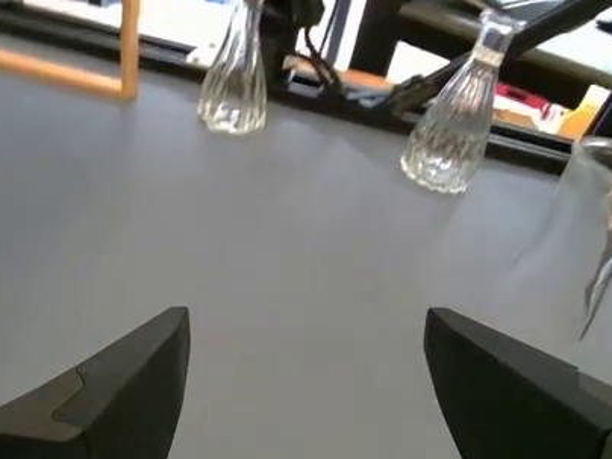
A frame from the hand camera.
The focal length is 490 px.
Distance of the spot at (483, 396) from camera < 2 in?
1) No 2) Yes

1

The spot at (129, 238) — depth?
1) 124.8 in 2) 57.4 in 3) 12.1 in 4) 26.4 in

3

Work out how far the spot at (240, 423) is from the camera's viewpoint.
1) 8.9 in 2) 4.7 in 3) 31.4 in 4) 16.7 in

1

